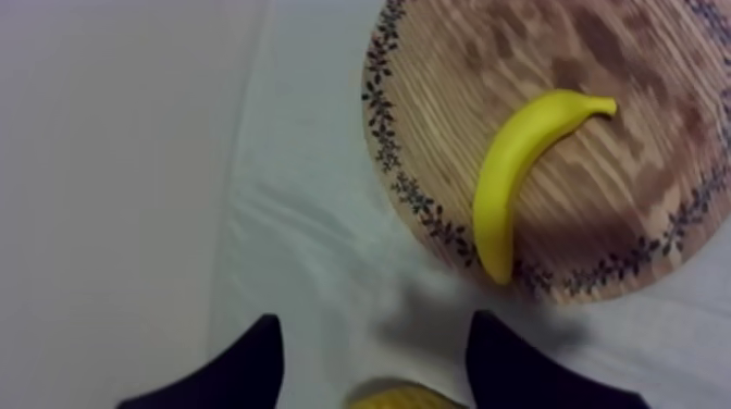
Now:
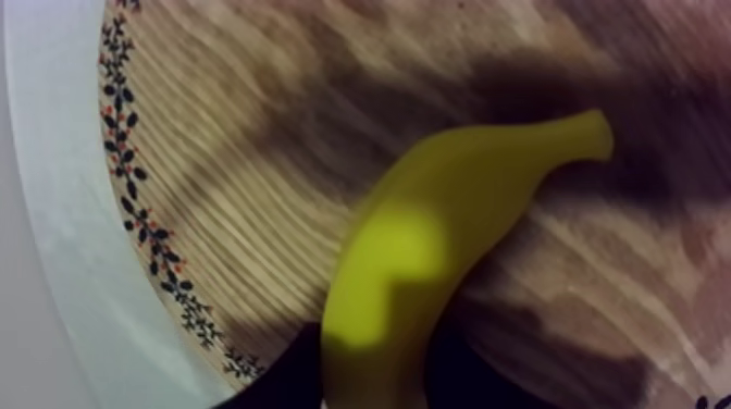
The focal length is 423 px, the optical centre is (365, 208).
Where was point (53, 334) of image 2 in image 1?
[225, 158]
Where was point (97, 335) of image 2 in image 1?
[261, 168]
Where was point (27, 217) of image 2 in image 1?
[248, 74]
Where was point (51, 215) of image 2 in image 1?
[275, 77]
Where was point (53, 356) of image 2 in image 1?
[218, 172]
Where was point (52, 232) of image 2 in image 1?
[269, 88]
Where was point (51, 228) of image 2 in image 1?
[269, 85]
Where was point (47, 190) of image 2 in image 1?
[281, 60]
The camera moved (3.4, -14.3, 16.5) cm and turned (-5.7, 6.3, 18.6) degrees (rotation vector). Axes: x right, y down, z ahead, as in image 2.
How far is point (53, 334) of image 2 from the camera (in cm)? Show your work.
Same point in image 1: (225, 158)
Lens distortion: too large to triangulate
Estimated depth ≈ 26.5 cm
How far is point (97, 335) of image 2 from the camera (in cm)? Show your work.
Same point in image 1: (261, 168)
Lens distortion: too large to triangulate
Estimated depth ≈ 27.5 cm
